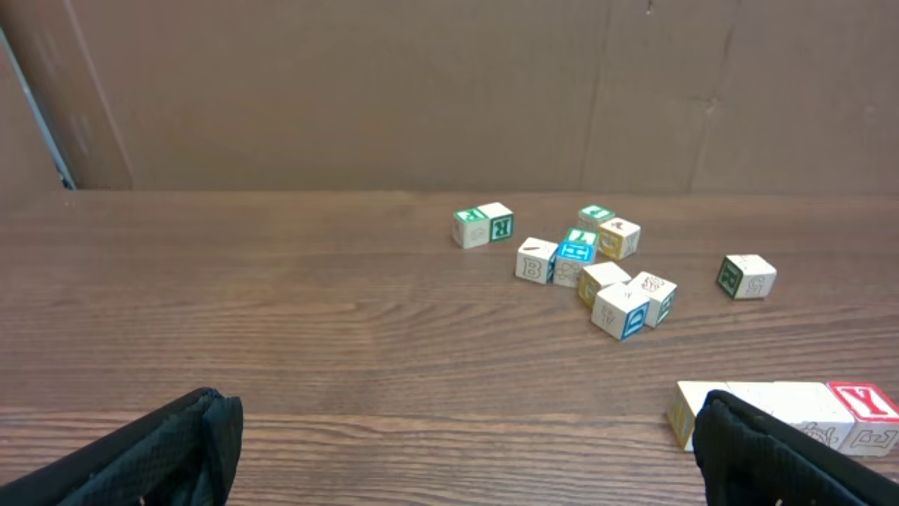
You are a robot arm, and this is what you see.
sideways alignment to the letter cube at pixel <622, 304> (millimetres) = right by 130
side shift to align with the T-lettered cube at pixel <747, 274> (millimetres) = right by 252
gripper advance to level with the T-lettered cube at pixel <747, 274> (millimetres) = 269
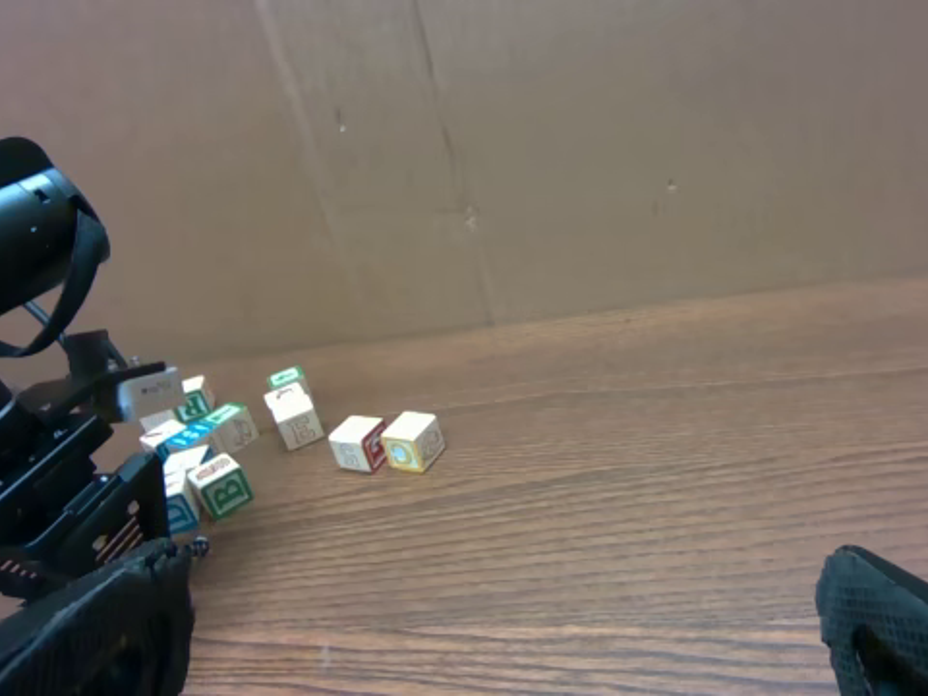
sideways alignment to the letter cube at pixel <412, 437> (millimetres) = left by 76
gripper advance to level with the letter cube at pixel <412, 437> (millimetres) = 295
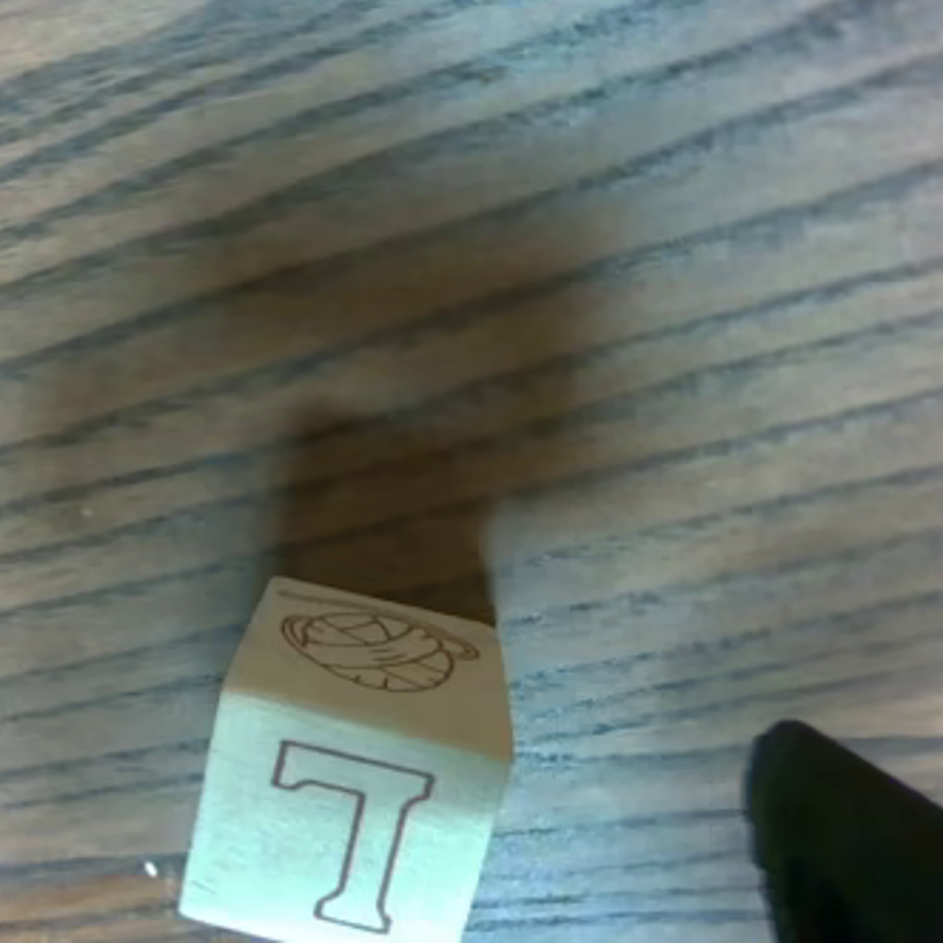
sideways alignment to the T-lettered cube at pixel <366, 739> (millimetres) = left by 1
